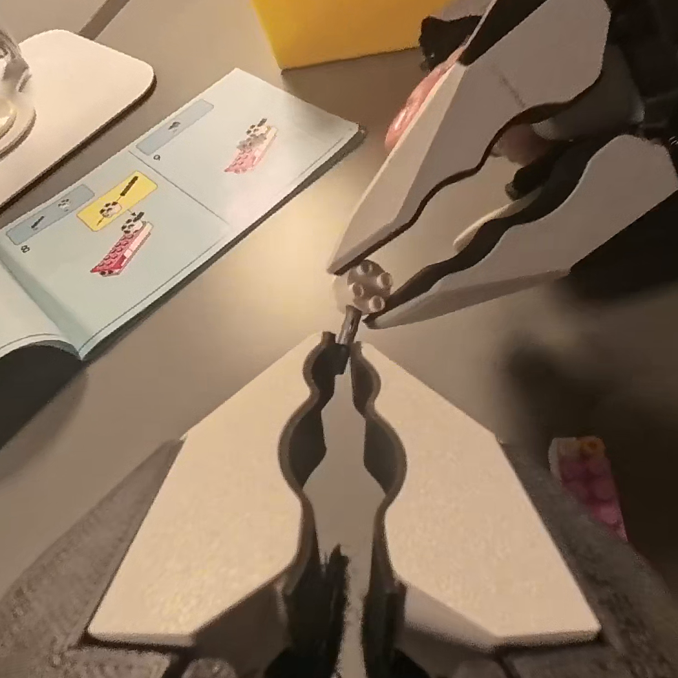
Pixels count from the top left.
Looking at this photo, what's the depth of the spot at [589, 178] in inches? 6.2 inches.
Tell me how far it is between the spot at [59, 262] and the spot at [589, 178]. Answer in inches. 10.6 inches.
checking depth order, the spot at [65, 72] or the spot at [654, 170] nearer the camera? The spot at [654, 170].
Using depth, how far is the spot at [324, 19] from the spot at [437, 589] in inches? 13.7 inches.
What is the depth value of the spot at [324, 19] in inches? 13.2 inches.
In this image, is the spot at [437, 589] over 3.8 inches away from the camera? Write 1 for yes and 0 for no. 0
I want the one farther from the camera, the spot at [59, 262] or the spot at [523, 66]. The spot at [59, 262].
How far would I have to move to get from the spot at [65, 72] to the spot at [523, 66] in a straight line in inches? 15.3 inches.
